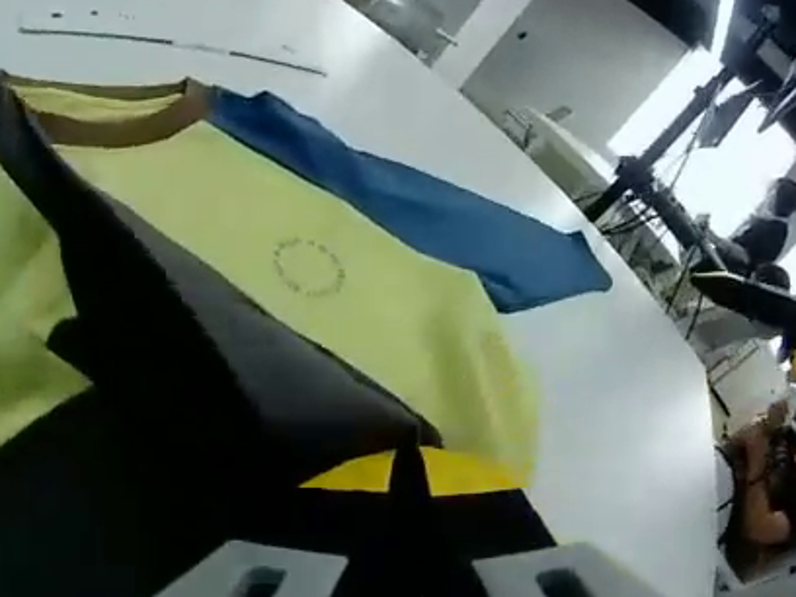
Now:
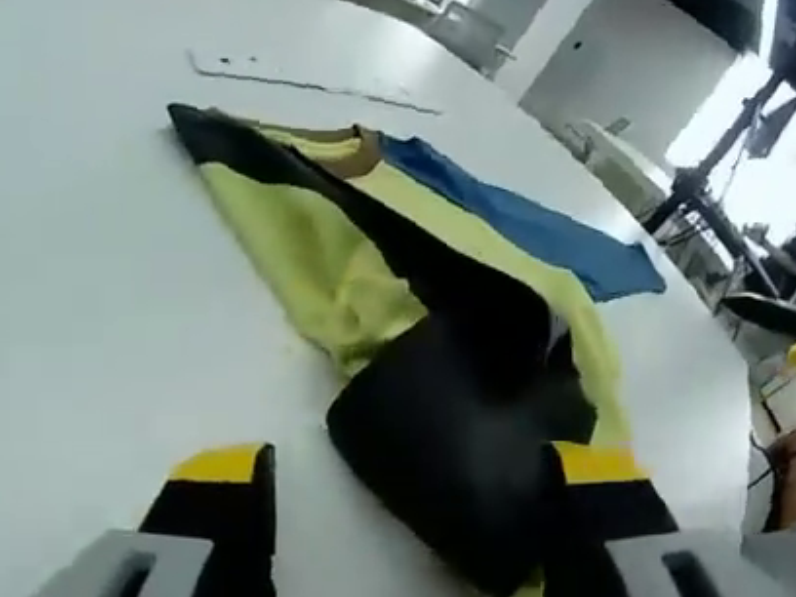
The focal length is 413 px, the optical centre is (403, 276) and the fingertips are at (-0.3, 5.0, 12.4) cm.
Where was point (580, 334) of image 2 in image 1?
[459, 364]
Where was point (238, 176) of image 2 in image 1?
out of view
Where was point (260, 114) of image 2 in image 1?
[57, 72]
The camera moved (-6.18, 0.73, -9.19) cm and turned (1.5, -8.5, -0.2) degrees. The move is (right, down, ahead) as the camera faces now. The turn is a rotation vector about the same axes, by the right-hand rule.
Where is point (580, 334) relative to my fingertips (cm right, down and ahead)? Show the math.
Same point in image 1: (459, 364)
Lens distortion: small
Without the rotation = (459, 364) rotated by (-1.5, 8.5, 0.2) degrees = (523, 379)
Parallax in x = 523 − 580 = -57 px
Pixels from centre = 523 − 403 = 120 px
Depth = (focal length × move right − pixels from centre × move ahead) ÷ parallax = (413 × (-6.18) − 120 × (-9.19)) ÷ (-57) = (-2552.34 − (-1102.8)) ÷ (-57) = -1449.54 ÷ (-57) = 25.4 cm
Right of the camera ≈ 11.8 cm
Down from the camera ≈ 3.9 cm
Offset = (right, down, depth) − fingertips = (11.8, 3.9, 25.4) − (-0.3, 5.0, 12.4) = (12.1, -1.1, 13.0) cm
Between the fingers? no
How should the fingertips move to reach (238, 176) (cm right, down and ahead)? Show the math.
Same point in image 1: out of view, so can't triangulate
Depth ≈ 19.3 cm
Right of the camera ≈ -8.3 cm
Down from the camera ≈ -5.0 cm
Offset = (right, down, depth) − fingertips = (-8.3, -5.0, 19.3) − (-0.3, 5.0, 12.4) = (-8.0, -10.0, 6.9) cm
Between the fingers? no
